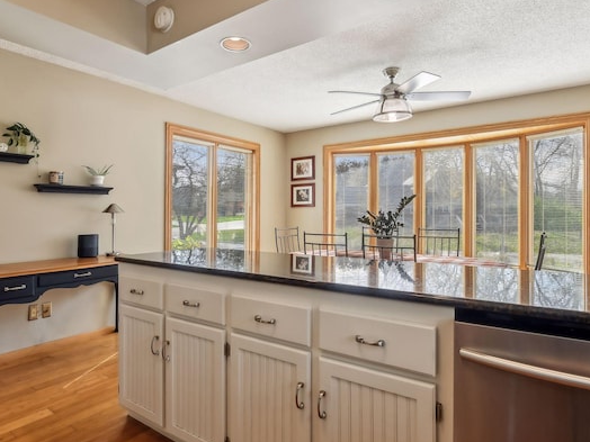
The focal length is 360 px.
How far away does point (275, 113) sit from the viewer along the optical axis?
4.76 meters

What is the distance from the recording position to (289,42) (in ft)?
7.56

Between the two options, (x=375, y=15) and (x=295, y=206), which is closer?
(x=375, y=15)

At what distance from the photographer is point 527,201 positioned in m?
4.26

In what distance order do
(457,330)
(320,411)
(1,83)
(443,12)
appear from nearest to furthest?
(457,330) < (320,411) < (443,12) < (1,83)

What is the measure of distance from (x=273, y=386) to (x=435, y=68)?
10.1 ft

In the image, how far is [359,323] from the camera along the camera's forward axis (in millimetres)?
1220

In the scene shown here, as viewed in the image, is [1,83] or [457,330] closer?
[457,330]

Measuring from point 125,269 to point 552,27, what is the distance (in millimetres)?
3272

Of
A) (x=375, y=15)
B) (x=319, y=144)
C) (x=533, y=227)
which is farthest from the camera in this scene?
(x=319, y=144)

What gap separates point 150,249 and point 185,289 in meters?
2.56

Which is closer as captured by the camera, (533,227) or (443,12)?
(443,12)

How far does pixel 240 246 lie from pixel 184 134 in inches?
70.9

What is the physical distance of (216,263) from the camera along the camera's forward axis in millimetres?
1769

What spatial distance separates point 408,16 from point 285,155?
3.63 m

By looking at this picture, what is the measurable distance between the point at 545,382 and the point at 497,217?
4004 millimetres

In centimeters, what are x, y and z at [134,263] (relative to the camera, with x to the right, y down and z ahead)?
(-86, 23, 193)

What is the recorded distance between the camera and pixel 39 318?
10.2 feet

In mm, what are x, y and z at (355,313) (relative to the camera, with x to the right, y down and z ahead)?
(203, 313, 1238)

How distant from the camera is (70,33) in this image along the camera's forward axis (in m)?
2.18

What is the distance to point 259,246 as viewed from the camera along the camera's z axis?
217 inches

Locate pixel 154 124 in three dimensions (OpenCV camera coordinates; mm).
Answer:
(-1572, -1085, 4014)

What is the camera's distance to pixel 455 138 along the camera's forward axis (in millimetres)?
4601
